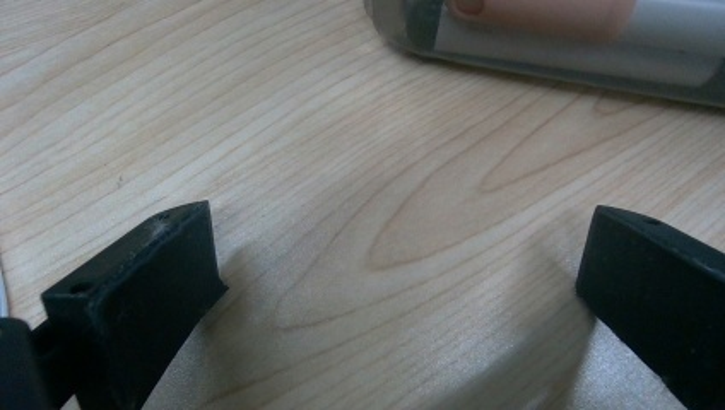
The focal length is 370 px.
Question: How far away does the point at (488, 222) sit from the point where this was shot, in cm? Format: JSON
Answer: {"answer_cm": 10.6}

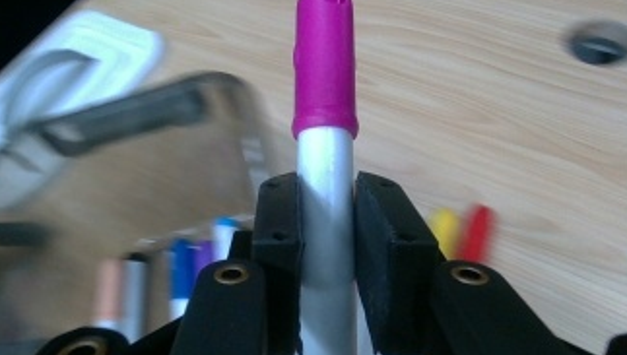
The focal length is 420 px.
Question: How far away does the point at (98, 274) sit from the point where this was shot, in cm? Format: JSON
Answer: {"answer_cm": 32.0}

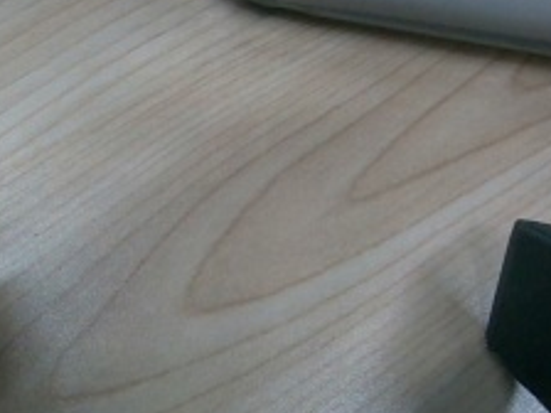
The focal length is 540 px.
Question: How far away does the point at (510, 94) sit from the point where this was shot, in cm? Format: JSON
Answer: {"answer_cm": 13.2}

